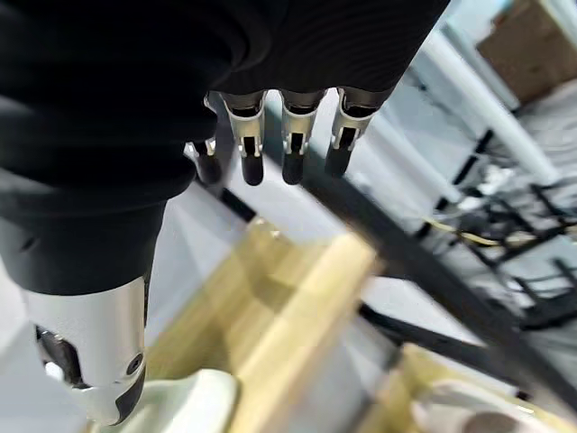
1. How far does the camera sit from the spot at (x=288, y=31)? Give it in centimetres. Answer in a sentence.
The camera is 6.2 cm from the spot at (x=288, y=31).
2. Guess how far the spot at (x=424, y=20) is from the lens. Give it in centimetres. Tell me briefly.
6.3 cm.
3. How far apart are the spot at (x=408, y=281) and the spot at (x=146, y=306) in real space, point to point? Give it in centimetres. Tell me briefly.
Roughly 22.9 cm.
4. Which is the closer of the two, the spot at (x=155, y=189) or the spot at (x=146, y=306)? Answer in a sentence.
The spot at (x=155, y=189) is in front.
5. Tell me if the spot at (x=94, y=329) is beyond 3.2 cm from the camera.
yes
